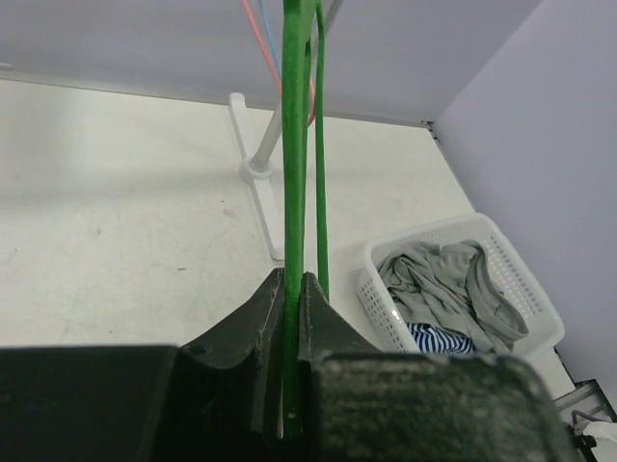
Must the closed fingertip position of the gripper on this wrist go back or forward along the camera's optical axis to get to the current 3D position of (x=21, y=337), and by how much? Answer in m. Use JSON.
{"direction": "forward", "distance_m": 0.278}

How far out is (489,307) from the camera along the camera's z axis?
1.966ft

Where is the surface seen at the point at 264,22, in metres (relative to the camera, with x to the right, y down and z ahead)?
(-0.072, -0.369, 0.651)

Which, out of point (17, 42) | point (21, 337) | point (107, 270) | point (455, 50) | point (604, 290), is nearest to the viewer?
point (21, 337)

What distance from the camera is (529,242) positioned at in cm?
86.7

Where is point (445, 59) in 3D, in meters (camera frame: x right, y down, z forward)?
(0.327, -0.413, 0.880)

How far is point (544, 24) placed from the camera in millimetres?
815

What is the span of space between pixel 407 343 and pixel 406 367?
0.519 m

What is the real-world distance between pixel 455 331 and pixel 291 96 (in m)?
0.551

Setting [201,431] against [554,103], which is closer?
[201,431]

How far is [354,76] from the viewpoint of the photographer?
0.846m

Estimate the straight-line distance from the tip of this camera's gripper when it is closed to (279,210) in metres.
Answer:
0.529

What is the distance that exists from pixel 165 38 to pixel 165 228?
341mm

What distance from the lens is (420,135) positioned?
1009mm

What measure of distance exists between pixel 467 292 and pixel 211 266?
0.407m

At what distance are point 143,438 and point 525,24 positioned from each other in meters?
1.082

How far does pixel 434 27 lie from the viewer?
790 millimetres

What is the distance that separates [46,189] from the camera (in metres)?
0.526

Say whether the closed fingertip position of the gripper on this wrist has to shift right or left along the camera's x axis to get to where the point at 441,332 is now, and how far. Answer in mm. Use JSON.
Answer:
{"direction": "right", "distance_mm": 206}

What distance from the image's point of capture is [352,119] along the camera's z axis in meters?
0.926

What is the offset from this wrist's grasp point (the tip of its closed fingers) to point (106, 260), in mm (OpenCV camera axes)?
(-266, 17, 361)

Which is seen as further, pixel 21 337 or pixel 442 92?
pixel 442 92

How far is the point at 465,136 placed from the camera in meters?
1.000

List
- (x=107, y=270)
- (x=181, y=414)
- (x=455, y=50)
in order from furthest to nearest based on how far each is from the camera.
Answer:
1. (x=455, y=50)
2. (x=107, y=270)
3. (x=181, y=414)

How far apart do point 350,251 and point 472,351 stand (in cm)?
25.9

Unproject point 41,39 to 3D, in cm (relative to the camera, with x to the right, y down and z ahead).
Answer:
(-42.0, -31.0, 59.4)

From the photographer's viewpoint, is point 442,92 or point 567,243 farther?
point 442,92
